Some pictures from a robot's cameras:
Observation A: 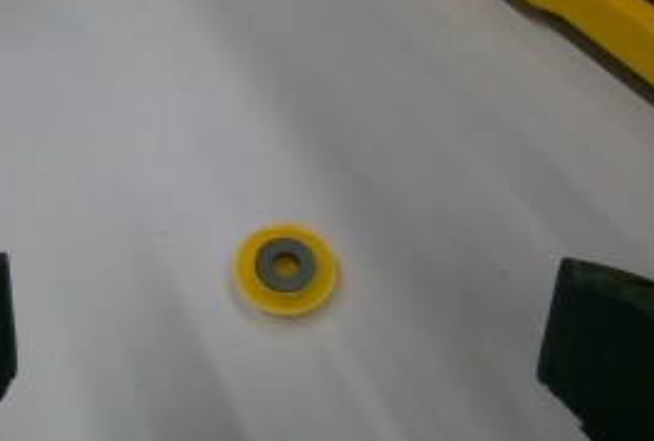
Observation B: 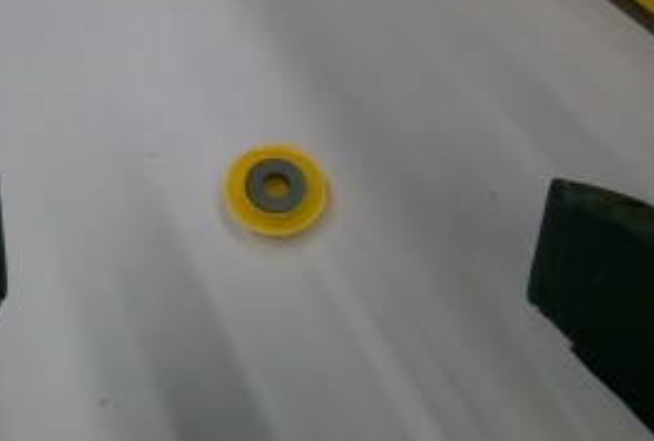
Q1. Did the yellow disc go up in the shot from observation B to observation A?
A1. no

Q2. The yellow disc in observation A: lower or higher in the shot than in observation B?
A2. lower

